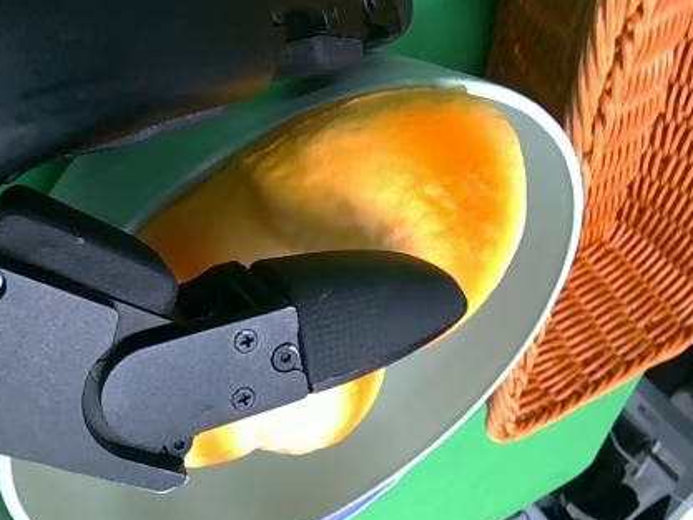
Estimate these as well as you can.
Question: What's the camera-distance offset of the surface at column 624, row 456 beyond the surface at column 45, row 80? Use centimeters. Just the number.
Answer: 294.4

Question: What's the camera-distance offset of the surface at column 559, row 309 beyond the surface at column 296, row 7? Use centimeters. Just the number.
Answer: 26.7

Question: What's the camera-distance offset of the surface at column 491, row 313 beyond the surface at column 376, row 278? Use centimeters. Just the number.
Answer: 14.0

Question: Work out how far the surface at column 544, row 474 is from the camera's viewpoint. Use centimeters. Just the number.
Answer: 73.8

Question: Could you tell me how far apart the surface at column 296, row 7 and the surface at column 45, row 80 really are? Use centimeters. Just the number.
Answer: 7.9

